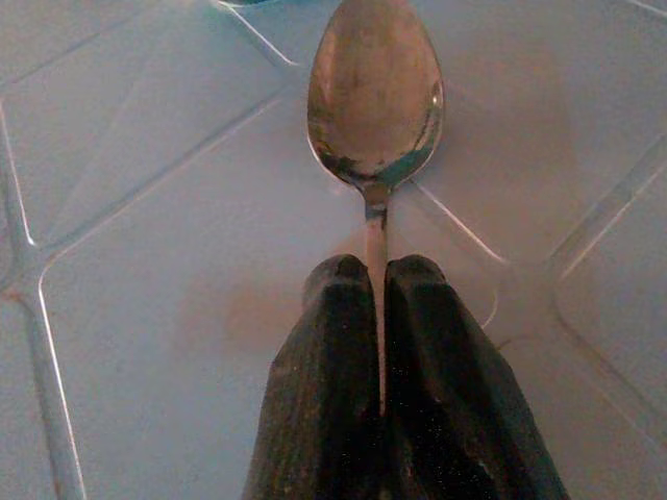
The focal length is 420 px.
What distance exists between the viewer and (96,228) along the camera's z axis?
122mm

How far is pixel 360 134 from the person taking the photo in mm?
119

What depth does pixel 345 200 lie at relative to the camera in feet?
0.37

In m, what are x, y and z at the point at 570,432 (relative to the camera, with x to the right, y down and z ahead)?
(0.047, 0.038, 0.083)

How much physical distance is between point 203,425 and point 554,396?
0.07 m

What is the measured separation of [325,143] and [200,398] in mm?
74

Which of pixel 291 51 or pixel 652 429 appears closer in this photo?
pixel 652 429

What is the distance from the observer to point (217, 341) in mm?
99

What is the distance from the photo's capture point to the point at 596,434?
82 mm

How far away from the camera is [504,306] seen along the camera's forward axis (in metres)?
0.10

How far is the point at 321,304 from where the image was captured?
7.5 cm

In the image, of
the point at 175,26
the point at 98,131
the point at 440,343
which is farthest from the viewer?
the point at 175,26

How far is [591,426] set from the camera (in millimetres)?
83

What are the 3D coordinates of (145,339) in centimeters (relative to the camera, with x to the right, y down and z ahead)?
(-4.6, 2.4, 10.2)

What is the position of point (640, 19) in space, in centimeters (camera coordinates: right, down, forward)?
(9.7, -7.0, 13.3)

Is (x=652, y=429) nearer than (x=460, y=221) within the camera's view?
Yes

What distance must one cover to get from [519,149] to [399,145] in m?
0.03

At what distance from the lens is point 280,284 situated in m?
0.10

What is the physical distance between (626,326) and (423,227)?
0.05 metres

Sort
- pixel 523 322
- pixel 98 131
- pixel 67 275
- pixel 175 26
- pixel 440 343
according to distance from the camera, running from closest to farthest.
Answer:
pixel 440 343 < pixel 523 322 < pixel 67 275 < pixel 98 131 < pixel 175 26

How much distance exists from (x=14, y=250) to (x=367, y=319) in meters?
0.11

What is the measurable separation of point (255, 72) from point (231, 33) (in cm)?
2.8

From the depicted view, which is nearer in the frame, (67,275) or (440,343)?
(440,343)
